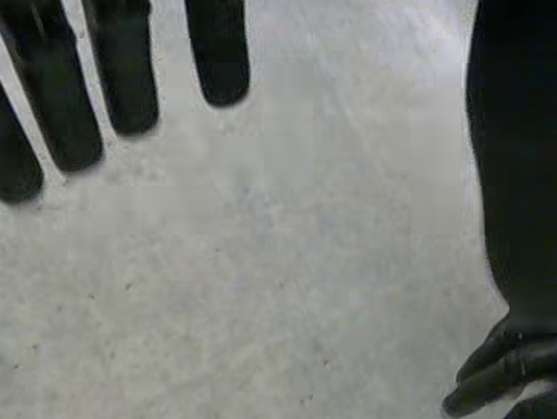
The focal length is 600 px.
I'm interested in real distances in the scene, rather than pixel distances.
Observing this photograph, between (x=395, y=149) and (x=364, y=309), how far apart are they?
0.506 m

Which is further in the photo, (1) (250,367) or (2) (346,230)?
(2) (346,230)

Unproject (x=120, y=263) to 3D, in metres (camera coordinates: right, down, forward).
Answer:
(-0.204, 0.069, 0.761)

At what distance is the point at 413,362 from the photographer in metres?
1.143

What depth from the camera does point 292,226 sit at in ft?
3.481

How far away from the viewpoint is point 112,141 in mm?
848

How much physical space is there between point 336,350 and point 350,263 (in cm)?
19.8

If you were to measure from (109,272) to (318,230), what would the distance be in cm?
46.8

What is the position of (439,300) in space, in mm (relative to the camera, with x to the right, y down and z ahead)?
(343, 197, 1320)

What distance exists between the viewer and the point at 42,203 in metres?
0.716

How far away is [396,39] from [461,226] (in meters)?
0.594

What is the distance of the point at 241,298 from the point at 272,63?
56.3cm

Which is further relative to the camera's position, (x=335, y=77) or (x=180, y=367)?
(x=335, y=77)

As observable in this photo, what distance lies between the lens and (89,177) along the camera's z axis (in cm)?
78.9

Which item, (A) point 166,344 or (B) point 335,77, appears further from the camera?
(B) point 335,77

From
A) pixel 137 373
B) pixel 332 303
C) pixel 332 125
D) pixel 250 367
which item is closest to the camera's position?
pixel 137 373

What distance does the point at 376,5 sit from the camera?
5.930ft

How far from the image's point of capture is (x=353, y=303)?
3.580ft

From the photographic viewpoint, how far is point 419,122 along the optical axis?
65.31 inches

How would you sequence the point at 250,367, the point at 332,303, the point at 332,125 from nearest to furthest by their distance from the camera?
the point at 250,367, the point at 332,303, the point at 332,125

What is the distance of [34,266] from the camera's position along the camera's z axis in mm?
670

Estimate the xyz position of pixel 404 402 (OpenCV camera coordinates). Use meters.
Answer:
(0.222, 0.344, 1.066)

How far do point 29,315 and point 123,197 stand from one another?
0.231 m
